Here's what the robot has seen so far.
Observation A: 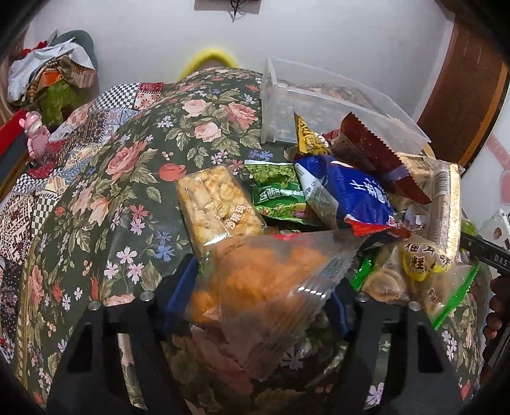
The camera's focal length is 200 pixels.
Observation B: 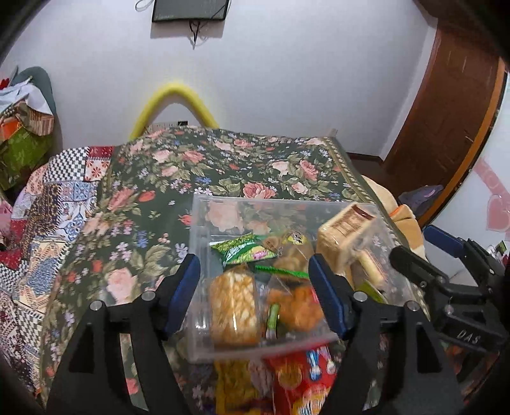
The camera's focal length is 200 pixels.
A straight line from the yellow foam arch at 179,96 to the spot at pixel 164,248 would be 107 cm long.
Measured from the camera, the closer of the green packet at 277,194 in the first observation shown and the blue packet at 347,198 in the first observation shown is the blue packet.
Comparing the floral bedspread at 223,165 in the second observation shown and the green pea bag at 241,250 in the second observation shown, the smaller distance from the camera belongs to the green pea bag.
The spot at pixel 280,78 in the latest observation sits 105 cm from the camera.
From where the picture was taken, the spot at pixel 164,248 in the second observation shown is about 22 cm away.
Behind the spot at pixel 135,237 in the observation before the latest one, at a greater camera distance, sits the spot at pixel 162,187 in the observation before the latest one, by 4 cm.
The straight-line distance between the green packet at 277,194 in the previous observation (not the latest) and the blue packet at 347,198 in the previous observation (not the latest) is 6 cm.
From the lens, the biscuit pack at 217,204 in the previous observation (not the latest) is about 13 cm away.
